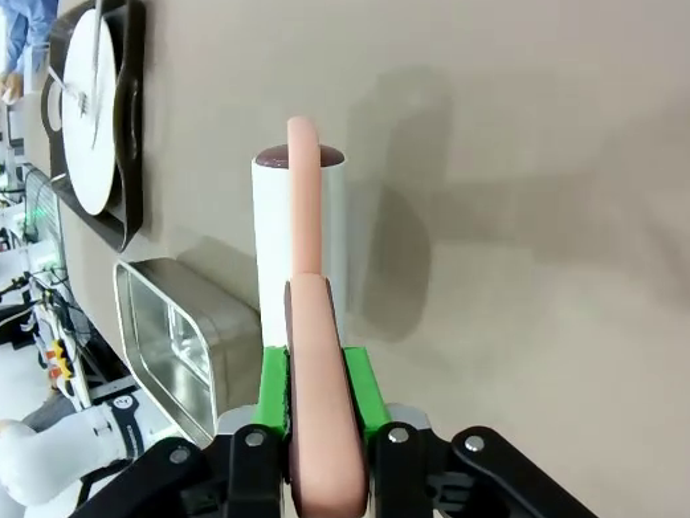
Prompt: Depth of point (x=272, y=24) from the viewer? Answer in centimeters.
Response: 28.1 centimeters, roughly.

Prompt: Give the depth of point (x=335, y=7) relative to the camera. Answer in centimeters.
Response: I'd say 24.3 centimeters.

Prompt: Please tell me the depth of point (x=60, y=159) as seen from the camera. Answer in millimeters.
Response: The depth is 697 millimeters.

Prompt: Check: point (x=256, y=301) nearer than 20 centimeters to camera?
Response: no

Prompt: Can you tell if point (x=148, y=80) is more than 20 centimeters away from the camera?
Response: yes

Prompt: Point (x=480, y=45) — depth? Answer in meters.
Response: That's 0.191 meters.

